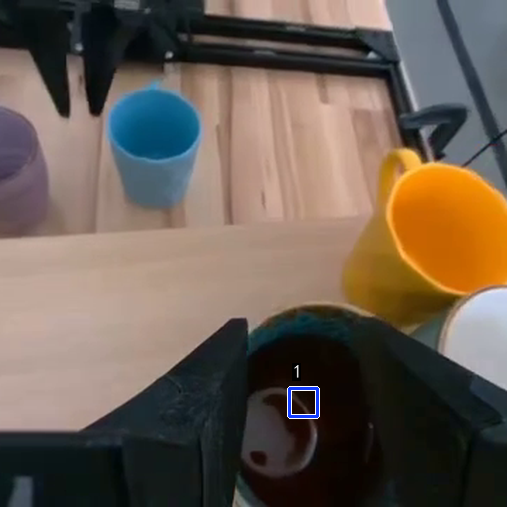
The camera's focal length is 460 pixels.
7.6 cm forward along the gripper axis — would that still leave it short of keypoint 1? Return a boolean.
True

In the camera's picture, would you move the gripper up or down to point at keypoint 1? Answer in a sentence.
Shift down, then it points at keypoint 1.

